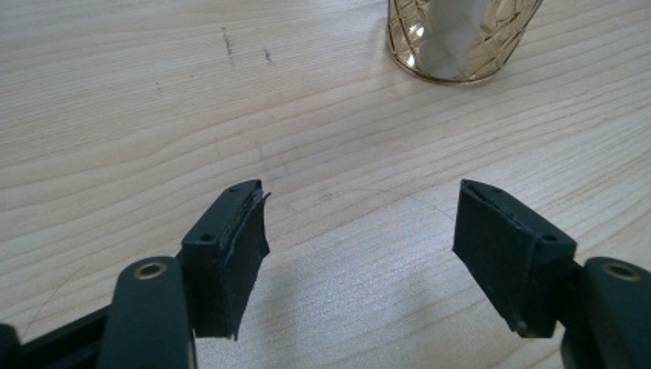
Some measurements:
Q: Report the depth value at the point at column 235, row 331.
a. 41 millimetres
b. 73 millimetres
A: b.
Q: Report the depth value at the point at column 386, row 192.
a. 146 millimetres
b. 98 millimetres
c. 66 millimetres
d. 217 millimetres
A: a.
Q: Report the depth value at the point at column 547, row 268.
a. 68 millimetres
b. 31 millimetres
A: a.
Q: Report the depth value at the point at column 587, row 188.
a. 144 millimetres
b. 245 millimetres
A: a.
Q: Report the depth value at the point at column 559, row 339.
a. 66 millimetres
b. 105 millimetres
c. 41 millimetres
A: b.
